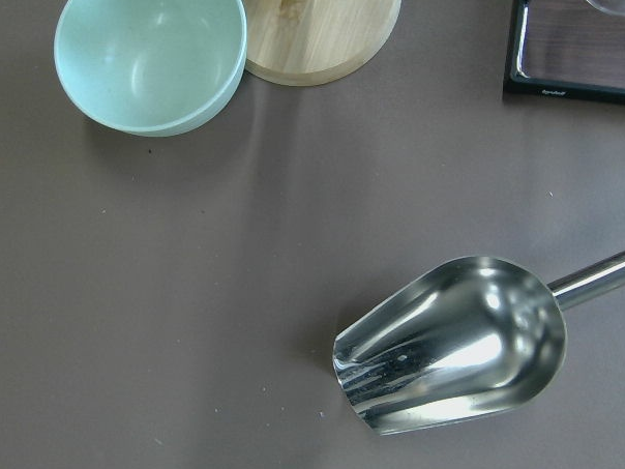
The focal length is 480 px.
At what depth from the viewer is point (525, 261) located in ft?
1.105

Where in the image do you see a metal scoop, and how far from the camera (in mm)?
(448,344), 303 mm

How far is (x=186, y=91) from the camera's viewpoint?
0.364 metres

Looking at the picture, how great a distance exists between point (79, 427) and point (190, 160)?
0.696 feet

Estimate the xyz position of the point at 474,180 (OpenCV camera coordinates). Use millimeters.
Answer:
(118, -39, 348)

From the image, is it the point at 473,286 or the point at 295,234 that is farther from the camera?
the point at 295,234

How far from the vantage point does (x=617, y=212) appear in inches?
13.23

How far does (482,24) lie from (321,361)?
0.280 metres

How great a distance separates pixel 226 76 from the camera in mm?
346

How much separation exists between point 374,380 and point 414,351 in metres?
0.034

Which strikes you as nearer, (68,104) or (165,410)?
(165,410)

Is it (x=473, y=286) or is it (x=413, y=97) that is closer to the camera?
(x=473, y=286)

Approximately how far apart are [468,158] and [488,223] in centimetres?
5.0

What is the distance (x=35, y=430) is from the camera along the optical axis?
0.350 metres

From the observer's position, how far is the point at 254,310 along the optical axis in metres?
0.349

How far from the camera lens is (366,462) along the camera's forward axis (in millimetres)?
326

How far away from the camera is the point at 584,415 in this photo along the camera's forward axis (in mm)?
319

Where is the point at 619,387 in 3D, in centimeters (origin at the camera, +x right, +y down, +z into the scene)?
(20.7, 10.3, 31.9)
